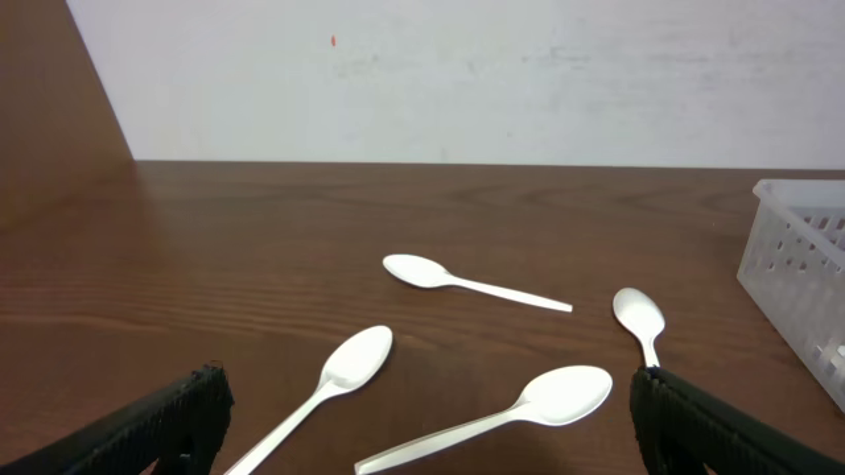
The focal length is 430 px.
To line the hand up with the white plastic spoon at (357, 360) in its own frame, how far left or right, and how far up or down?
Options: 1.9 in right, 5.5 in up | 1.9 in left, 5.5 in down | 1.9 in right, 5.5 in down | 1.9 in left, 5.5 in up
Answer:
1.9 in left, 5.5 in down
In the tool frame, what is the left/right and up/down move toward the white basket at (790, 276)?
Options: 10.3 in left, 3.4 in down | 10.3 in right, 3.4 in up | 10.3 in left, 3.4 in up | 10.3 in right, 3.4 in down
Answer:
10.3 in right, 3.4 in down
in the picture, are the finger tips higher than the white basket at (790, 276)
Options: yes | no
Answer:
no
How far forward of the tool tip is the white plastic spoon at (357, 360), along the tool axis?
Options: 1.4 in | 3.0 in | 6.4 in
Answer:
6.4 in
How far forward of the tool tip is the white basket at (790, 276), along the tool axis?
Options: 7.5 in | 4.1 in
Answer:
7.5 in
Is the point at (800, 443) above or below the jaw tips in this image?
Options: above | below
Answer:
below
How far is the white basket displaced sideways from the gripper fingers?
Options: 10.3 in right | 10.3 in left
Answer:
10.3 in right
